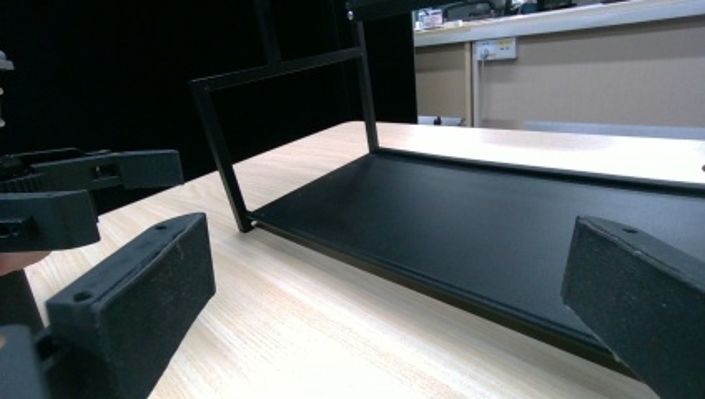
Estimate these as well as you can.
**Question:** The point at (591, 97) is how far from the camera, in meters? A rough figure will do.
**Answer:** Approximately 1.39 m

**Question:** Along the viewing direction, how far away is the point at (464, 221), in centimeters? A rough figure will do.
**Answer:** Approximately 29 cm

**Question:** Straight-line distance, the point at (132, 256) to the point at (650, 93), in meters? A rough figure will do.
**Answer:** Approximately 1.66 m

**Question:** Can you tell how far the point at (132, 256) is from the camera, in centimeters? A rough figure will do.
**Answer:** Approximately 7 cm

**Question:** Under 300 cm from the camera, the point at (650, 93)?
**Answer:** Yes

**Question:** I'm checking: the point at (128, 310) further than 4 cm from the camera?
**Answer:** Yes

